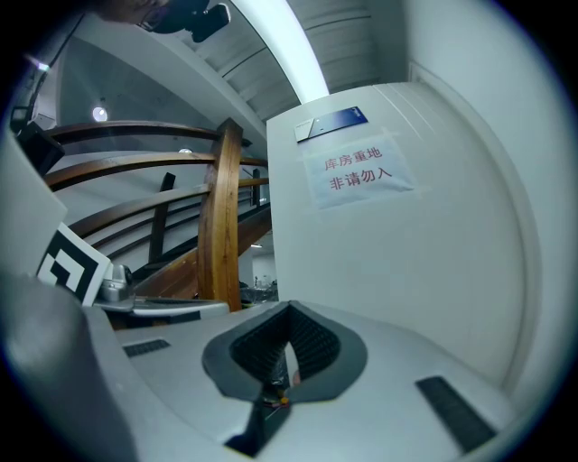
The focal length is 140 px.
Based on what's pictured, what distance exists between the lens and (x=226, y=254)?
58.5 cm

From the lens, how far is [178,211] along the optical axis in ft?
4.829

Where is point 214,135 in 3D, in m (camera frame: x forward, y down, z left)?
(0.681, -0.605, 0.472)

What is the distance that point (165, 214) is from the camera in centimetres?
131.6

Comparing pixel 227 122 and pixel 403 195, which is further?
pixel 227 122

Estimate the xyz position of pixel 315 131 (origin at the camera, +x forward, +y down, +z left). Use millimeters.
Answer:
(435, -378, -94)

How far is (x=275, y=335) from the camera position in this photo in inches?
3.30

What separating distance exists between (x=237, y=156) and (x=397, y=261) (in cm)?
95.0

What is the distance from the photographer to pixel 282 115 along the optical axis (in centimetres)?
53.6

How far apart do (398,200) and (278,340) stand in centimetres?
39.1

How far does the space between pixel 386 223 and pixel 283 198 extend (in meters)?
0.316

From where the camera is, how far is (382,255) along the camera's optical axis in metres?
0.294

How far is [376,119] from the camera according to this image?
1.128 feet

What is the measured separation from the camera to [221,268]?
0.549 meters

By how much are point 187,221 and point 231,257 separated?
1472 mm

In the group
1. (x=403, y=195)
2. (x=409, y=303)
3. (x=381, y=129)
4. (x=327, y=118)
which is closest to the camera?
(x=409, y=303)

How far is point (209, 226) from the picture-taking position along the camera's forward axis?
568mm

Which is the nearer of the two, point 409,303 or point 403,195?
point 409,303

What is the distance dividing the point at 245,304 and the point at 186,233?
52.37 inches

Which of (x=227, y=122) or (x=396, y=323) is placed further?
(x=227, y=122)

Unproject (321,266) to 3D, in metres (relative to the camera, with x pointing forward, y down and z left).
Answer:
(0.355, 0.091, -0.082)

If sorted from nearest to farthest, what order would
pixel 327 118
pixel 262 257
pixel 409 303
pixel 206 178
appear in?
1. pixel 409 303
2. pixel 327 118
3. pixel 206 178
4. pixel 262 257

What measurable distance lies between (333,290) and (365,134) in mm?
486
